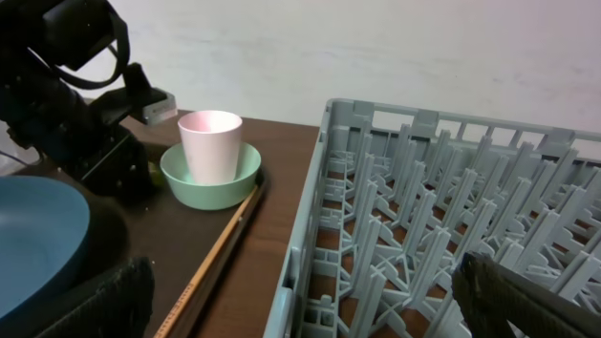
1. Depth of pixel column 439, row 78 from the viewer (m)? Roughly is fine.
0.54 metres
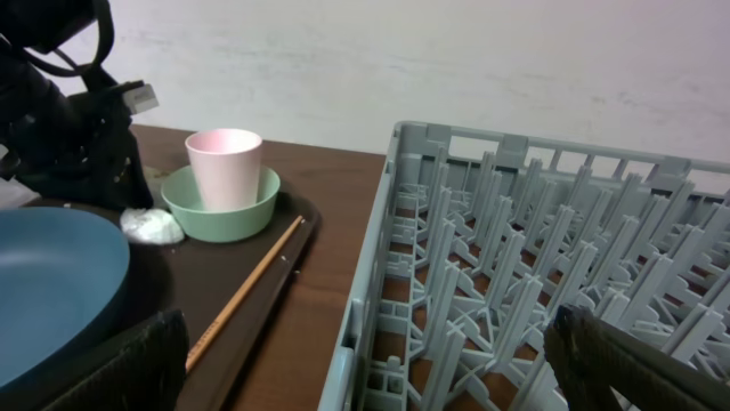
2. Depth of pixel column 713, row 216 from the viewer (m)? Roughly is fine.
0.41 metres
